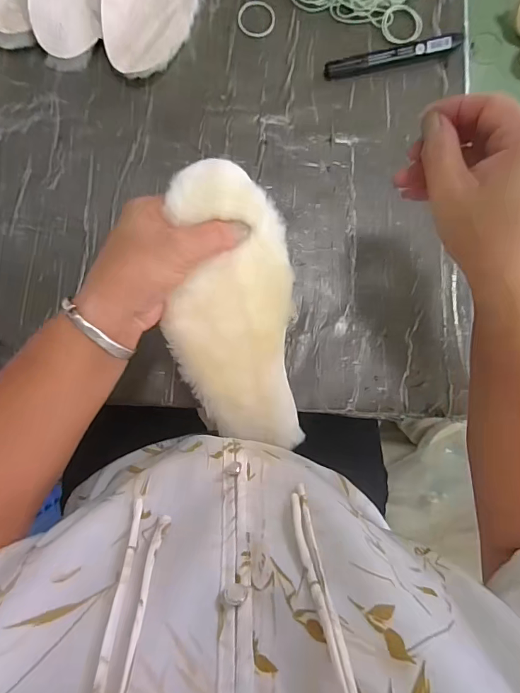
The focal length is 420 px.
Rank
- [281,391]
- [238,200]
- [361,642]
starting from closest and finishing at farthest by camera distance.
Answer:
[361,642] → [238,200] → [281,391]

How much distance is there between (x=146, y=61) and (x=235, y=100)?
0.327 feet

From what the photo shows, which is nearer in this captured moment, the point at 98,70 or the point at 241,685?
the point at 241,685

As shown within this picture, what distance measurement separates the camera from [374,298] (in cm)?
42.5

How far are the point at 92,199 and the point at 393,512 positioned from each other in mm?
867

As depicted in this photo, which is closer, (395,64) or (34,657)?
(34,657)

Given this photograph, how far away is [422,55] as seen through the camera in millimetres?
434

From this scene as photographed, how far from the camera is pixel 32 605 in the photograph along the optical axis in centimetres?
20.1

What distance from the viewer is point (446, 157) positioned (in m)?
0.25

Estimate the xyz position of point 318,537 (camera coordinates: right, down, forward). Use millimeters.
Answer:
(34, 112, 249)

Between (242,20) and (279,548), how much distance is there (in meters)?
0.52

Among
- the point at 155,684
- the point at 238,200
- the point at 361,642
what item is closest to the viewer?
the point at 155,684

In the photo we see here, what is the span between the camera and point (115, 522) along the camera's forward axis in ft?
0.82

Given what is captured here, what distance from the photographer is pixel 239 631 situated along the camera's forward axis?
212mm

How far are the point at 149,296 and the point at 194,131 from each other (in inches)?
10.02

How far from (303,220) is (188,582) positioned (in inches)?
13.44

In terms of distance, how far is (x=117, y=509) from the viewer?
0.844 ft

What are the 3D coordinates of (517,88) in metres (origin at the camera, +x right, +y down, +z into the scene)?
(0.307, -0.309, 0.497)

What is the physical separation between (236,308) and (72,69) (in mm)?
352

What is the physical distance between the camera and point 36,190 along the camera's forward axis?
0.43m

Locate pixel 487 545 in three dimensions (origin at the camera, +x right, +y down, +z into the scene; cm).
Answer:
(17.0, 14.8, 32.2)

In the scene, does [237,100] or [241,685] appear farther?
[237,100]

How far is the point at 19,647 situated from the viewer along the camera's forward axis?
18.7cm
